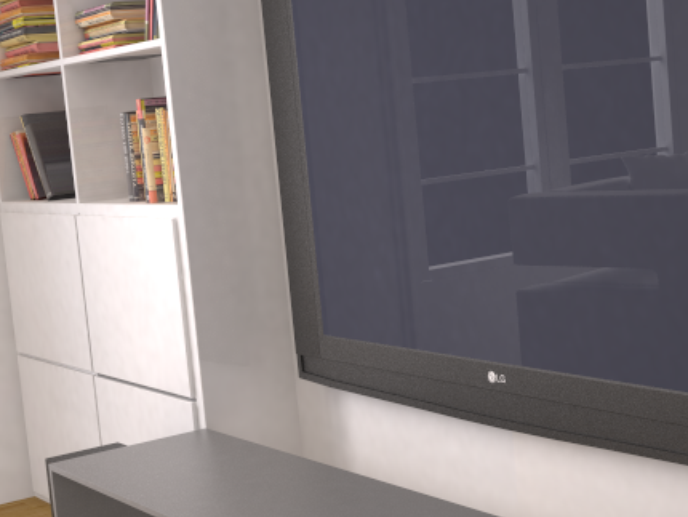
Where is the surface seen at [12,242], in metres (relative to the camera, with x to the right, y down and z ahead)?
(-1.10, -0.05, 4.67)

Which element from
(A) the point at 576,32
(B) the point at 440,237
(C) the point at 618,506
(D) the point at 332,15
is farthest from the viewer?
(D) the point at 332,15

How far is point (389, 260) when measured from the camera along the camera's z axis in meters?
3.24

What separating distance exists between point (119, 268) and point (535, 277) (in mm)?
1531

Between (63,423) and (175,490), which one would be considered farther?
(63,423)

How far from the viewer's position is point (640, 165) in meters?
2.54

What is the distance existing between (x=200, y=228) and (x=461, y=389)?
91 centimetres

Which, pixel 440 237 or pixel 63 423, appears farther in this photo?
pixel 63 423

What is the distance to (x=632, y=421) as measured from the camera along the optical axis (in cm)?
267

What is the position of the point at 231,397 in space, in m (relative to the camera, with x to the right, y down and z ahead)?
(-0.30, 0.37, 3.72)

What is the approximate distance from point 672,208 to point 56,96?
2.85 m

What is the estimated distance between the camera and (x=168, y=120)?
3.76 metres

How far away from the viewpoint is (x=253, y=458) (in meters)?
3.31

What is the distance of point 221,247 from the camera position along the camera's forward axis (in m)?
3.69

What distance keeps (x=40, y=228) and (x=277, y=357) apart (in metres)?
1.07

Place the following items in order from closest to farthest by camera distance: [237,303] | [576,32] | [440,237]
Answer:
1. [576,32]
2. [440,237]
3. [237,303]

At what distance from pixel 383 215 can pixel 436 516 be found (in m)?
0.78

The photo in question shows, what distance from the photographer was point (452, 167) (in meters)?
3.00

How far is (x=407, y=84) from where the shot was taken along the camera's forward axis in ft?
10.1

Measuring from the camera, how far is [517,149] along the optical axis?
2813 mm

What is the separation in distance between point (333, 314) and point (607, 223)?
39.5 inches

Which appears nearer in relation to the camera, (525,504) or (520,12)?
(520,12)

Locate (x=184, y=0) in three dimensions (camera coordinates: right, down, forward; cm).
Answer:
(-41, -66, 360)
